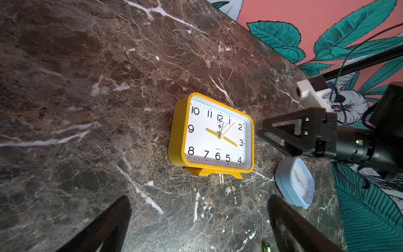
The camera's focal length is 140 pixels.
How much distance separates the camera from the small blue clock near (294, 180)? ~32.8 centimetres
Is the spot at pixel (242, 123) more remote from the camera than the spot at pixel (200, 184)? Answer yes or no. Yes
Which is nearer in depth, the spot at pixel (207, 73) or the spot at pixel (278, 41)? The spot at pixel (207, 73)
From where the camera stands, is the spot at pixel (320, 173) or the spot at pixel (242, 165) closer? The spot at pixel (242, 165)
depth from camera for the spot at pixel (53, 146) ~14.2 centimetres
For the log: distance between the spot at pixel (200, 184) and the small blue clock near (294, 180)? ~24.4 centimetres
